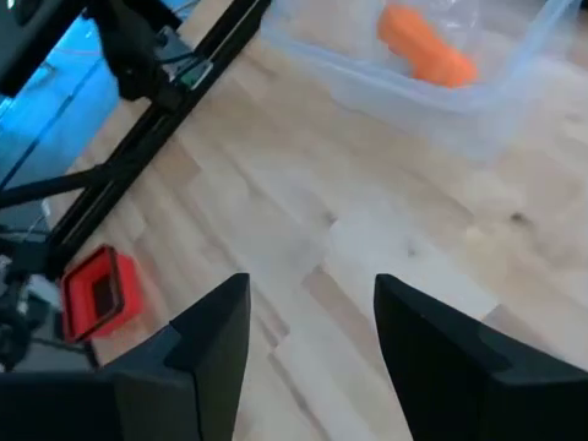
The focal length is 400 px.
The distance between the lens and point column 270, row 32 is 24.4 in.
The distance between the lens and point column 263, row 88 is 23.3 in.
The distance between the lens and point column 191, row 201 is 23.3 in.
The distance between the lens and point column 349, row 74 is 20.6 in.
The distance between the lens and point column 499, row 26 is 17.6 in.
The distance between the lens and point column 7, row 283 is 24.0 in.
